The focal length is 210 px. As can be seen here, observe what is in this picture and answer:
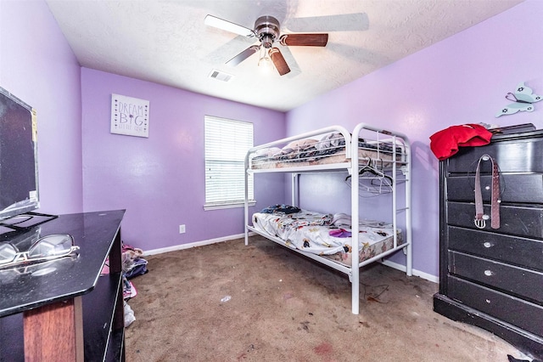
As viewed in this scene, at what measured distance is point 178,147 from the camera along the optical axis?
2975 millimetres

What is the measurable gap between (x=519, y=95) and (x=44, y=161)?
3465 millimetres

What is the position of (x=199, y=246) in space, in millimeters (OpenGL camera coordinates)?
(-1066, -965, -3100)

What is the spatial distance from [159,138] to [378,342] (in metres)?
3.11

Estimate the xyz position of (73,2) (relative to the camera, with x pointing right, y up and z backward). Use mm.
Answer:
(-1435, 1287, -1510)

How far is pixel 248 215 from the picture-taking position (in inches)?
132

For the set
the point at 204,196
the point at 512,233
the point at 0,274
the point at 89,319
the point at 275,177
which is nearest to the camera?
the point at 0,274

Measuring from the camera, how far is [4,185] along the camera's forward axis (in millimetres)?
783

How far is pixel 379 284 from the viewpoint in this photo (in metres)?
2.00

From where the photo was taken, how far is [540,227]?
118cm

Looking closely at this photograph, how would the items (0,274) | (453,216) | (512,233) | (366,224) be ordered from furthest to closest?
(366,224), (453,216), (512,233), (0,274)

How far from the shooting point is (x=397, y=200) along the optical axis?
2342 millimetres

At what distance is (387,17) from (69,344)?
242 centimetres

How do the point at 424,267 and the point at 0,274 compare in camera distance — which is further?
the point at 424,267

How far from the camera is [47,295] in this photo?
1.27ft

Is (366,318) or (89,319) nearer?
(89,319)

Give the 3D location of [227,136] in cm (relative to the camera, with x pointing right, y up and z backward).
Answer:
(-72, 73, -342)

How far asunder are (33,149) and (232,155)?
2.48 meters

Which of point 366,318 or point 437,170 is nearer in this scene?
point 366,318

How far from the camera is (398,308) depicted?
164 centimetres

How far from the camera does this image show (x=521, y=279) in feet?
4.07

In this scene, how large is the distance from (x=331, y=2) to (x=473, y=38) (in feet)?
4.28

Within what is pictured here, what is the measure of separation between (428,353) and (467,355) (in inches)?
8.5
